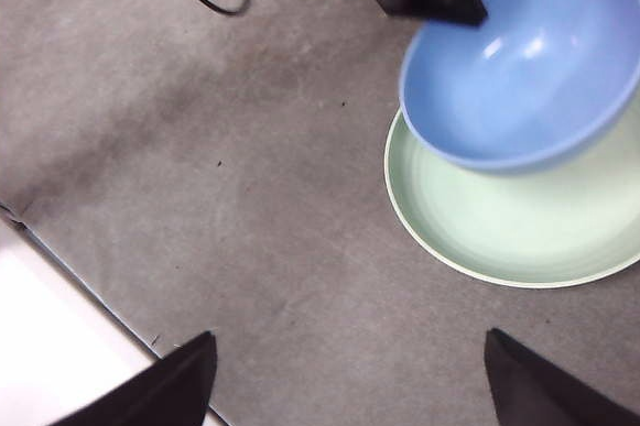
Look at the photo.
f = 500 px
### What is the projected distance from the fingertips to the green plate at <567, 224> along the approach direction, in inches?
8.0 in

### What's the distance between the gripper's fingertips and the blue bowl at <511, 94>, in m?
0.256 m

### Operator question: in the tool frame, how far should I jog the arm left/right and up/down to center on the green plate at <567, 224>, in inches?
5.6 in right, 1.8 in down

